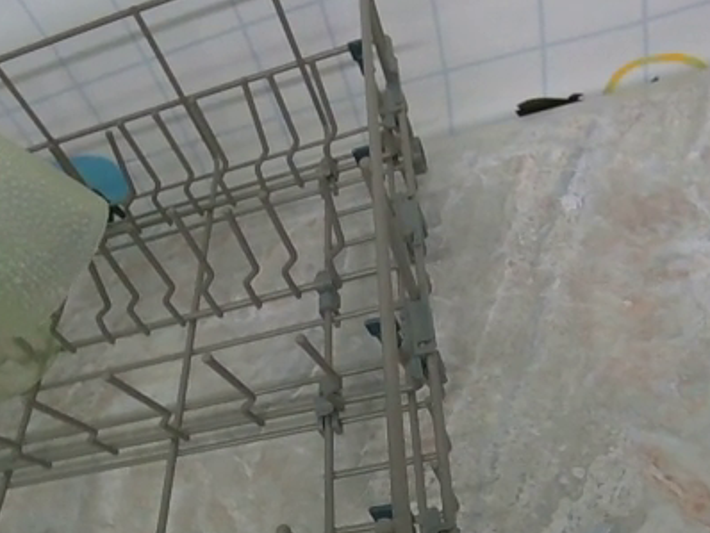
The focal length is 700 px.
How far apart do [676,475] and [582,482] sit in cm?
4.2

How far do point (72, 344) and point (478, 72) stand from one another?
1.181 feet

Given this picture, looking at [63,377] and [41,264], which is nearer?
[41,264]

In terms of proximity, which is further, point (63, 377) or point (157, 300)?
point (157, 300)

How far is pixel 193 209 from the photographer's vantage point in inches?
21.08

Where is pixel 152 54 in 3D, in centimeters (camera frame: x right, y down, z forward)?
(-14.9, -15.6, 52.6)

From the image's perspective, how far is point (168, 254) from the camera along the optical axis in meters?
0.55

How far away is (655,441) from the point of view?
327 millimetres

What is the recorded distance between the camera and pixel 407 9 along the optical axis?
1.657ft

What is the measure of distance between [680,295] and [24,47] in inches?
17.40

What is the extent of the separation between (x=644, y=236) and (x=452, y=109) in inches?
7.99

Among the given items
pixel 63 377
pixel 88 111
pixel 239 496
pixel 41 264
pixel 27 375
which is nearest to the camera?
pixel 41 264

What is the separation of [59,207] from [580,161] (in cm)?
33.2

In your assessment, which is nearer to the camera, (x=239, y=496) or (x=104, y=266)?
(x=239, y=496)

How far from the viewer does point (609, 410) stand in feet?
1.13

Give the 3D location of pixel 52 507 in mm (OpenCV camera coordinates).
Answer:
(-183, 145, 407)

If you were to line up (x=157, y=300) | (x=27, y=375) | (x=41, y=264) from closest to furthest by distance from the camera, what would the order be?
1. (x=41, y=264)
2. (x=27, y=375)
3. (x=157, y=300)

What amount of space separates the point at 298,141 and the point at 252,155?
0.06 metres

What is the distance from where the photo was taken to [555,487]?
1.067 feet

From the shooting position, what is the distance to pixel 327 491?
35.7cm

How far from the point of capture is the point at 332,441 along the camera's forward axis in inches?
14.25

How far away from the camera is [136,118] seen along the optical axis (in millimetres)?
526

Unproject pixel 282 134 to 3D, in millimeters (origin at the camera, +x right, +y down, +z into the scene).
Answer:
(-58, -104, 568)
